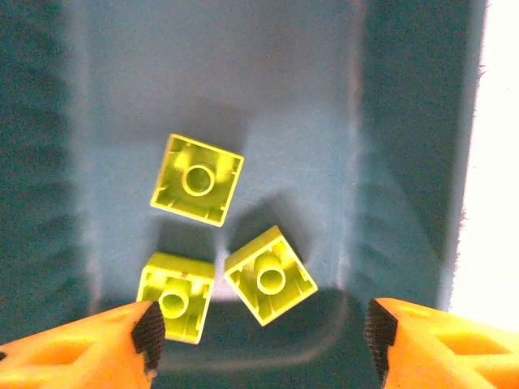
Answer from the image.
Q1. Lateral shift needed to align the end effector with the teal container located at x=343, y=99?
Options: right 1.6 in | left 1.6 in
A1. right 1.6 in

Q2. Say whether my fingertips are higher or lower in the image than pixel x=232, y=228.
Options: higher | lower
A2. lower

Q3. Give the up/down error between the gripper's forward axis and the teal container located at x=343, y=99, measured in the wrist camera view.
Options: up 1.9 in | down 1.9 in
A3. up 1.9 in

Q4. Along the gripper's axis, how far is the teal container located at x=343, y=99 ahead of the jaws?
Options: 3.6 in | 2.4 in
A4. 3.6 in

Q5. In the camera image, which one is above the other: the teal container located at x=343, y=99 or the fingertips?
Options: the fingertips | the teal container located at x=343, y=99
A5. the teal container located at x=343, y=99

